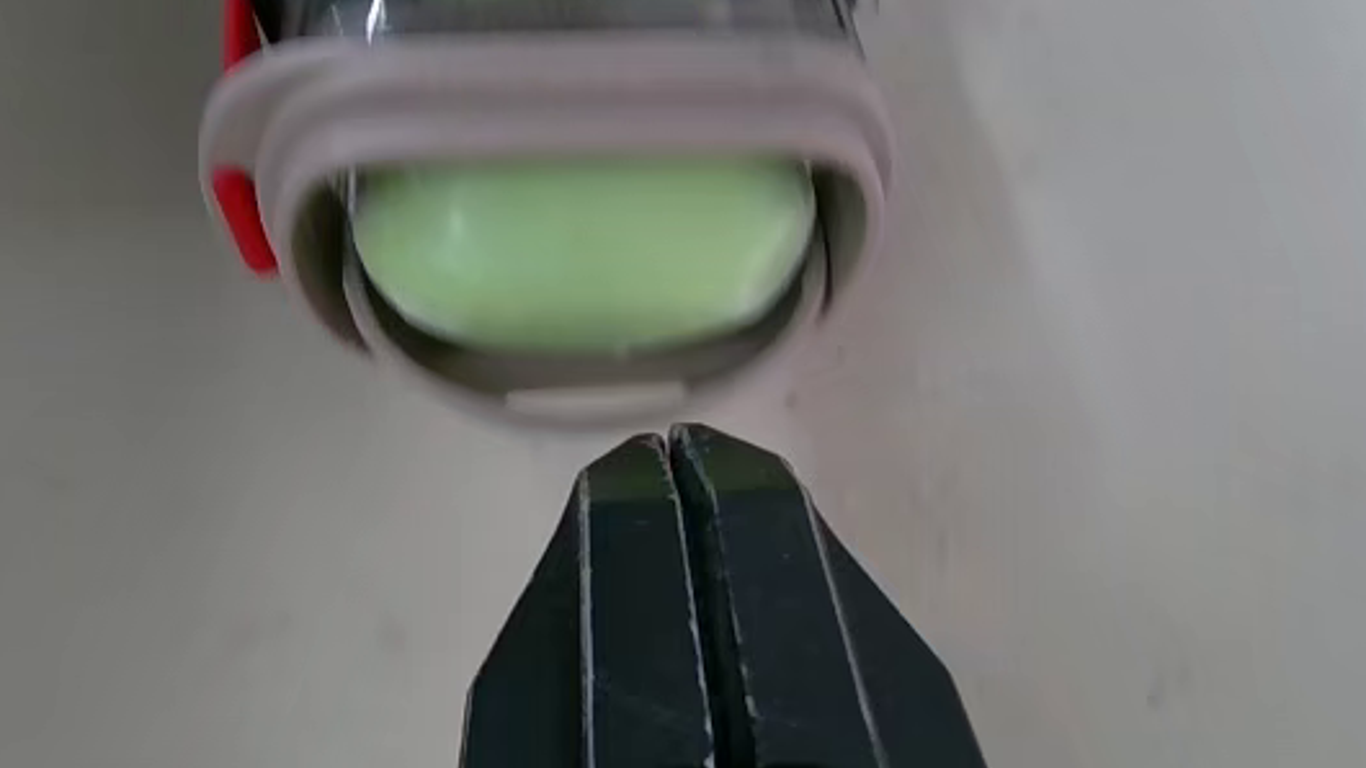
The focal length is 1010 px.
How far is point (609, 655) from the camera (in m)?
0.063
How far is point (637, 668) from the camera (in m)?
0.062
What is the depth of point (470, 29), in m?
0.096
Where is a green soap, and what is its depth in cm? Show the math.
Location: (560, 259)
Edge pixels: (362, 262), (803, 252)
Size in the image = √((803 − 362)² + (262 − 252)²) = 441 px
Actual size ≈ 4.2 cm
Distance from the camera = focal length × actual size / size in the image = 1010 × 4.2 / 441 = 9.6 cm
